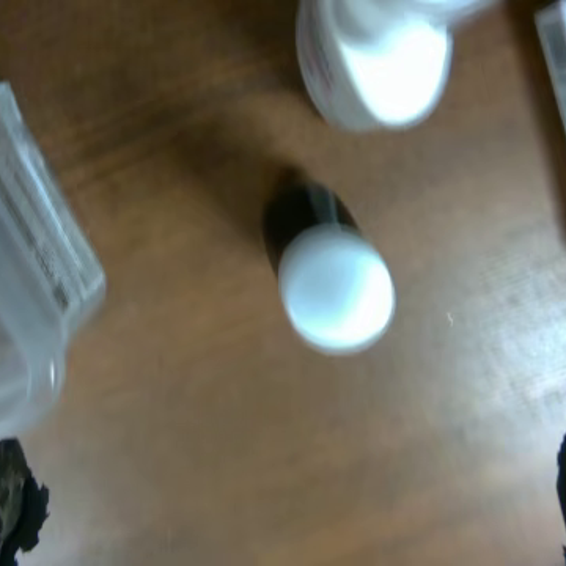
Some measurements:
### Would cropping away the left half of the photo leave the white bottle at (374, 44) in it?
yes

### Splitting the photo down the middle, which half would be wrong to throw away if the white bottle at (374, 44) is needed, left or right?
right

